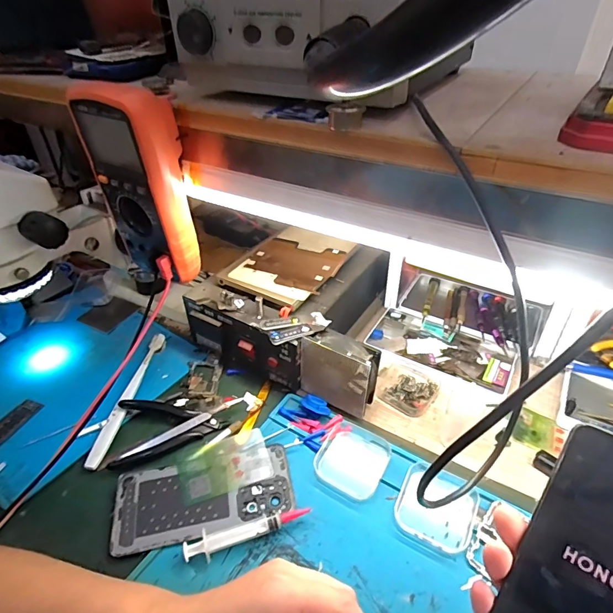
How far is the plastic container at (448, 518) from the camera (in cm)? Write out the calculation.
Edges: (399, 491), (473, 528)
Actual size parallel to the image plane ≈ 7.3 cm
Size in pixels = √((473 − 399)² + (528 − 491)²) = 83 px
Focal length ≈ 410 px
Distance from the camera = focal length × actual size / size in pixels = 410 × 7.3 / 83 = 36.1 cm
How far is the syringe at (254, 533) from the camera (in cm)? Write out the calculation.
Edges: (185, 561), (303, 508)
Actual size parallel to the image plane ≈ 11.0 cm
Size in pixels = √((303 − 185)² + (561 − 508)²) = 129 px
Distance from the camera = focal length × actual size / size in pixels = 410 × 11.0 / 129 = 35.0 cm
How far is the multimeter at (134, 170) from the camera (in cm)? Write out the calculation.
Edges: (116, 83), (178, 282)
Actual size parallel to the image plane ≈ 19.8 cm
Size in pixels = √((178 − 116)² + (282 − 83)²) = 208 px
Distance from the camera = focal length × actual size / size in pixels = 410 × 19.8 / 208 = 39.0 cm
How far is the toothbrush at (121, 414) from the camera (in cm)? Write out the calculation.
Edges: (162, 333), (87, 470)
Actual size parallel to the image plane ≈ 17.9 cm
Size in pixels = √((162 − 87)² + (470 − 333)²) = 156 px
Distance from the camera = focal length × actual size / size in pixels = 410 × 17.9 / 156 = 47.0 cm
